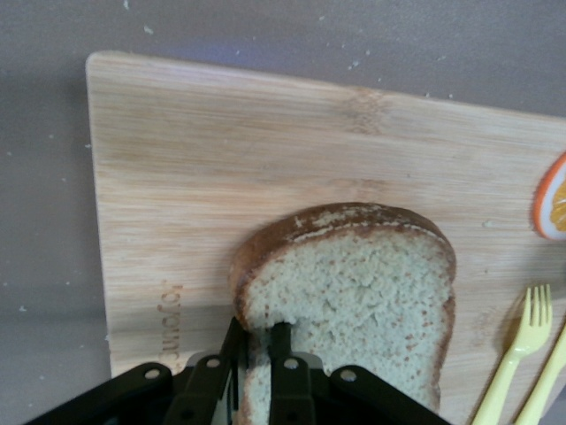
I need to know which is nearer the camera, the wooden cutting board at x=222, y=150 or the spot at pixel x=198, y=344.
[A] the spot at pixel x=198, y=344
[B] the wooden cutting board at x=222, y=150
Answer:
[B] the wooden cutting board at x=222, y=150
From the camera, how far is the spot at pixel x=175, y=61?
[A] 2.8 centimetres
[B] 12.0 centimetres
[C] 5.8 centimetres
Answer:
[B] 12.0 centimetres
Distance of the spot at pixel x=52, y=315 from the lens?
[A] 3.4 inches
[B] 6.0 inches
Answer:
[B] 6.0 inches
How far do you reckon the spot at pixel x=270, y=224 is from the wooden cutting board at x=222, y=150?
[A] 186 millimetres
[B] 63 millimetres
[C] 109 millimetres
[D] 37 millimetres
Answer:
[D] 37 millimetres
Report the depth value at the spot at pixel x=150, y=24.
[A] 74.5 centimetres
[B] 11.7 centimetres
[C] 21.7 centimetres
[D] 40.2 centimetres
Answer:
[B] 11.7 centimetres
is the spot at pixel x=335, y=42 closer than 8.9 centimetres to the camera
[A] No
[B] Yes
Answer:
[A] No
